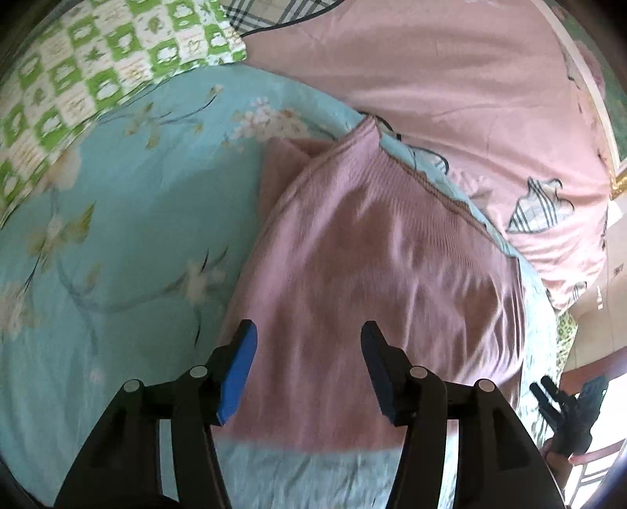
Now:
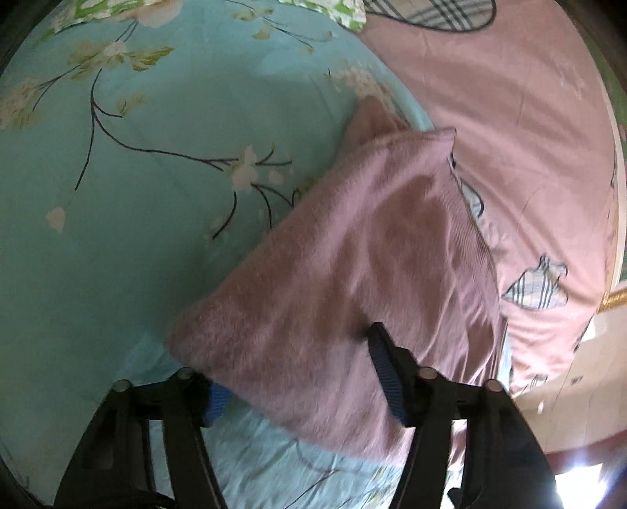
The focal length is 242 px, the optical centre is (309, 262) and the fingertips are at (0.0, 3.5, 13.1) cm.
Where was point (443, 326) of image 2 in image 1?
[417, 325]
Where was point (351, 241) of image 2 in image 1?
[285, 308]
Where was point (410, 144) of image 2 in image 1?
[321, 174]
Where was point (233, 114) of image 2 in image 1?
[166, 240]
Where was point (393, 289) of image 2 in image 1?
[341, 327]
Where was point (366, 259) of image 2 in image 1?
[306, 314]
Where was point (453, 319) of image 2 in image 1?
[429, 311]
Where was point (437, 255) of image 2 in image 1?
[383, 270]
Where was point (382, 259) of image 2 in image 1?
[324, 306]
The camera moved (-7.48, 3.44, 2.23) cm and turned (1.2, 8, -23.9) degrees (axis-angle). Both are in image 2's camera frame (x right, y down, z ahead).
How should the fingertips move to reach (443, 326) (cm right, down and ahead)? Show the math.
Same point in image 1: (417, 325)
Lens distortion: too large to triangulate
Depth by eye ≈ 18.1 cm
Right of the camera ≈ 11.6 cm
Down from the camera ≈ 5.6 cm
Offset = (right, down, depth) − fingertips = (11.6, 5.6, 18.1) − (0.0, 3.5, 13.1) = (11.6, 2.1, 5.0) cm
Between the fingers? no
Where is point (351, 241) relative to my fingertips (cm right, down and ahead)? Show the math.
Same point in image 1: (285, 308)
Lens distortion: small
With the camera's turn undone = (285, 308) rotated by (-1.2, -8, 23.9) degrees = (233, 293)
Disparity in x = 233 − 351 = -118 px
Pixels from centre = 233 − 309 = -76 px
Depth = (focal length × move right − pixels from centre × move ahead) ÷ disparity = (242 × (-7.48) − (-76) × 2.23) ÷ (-118) = (-1810.16 − (-169.48)) ÷ (-118) = -1640.68 ÷ (-118) = 13.9 cm
Right of the camera = (x − centre x) × depth ÷ focal length = (351 − 309) × 13.9 ÷ 242 = 2.4 cm
Down from the camera = (y − centre y) × depth ÷ focal length = (241 − 262) × 13.9 ÷ 242 = -1.2 cm
Offset = (right, down, depth) − fingertips = (2.4, -1.2, 13.9) − (0.0, 3.5, 13.1) = (2.4, -4.7, 0.8) cm
Between the fingers? no
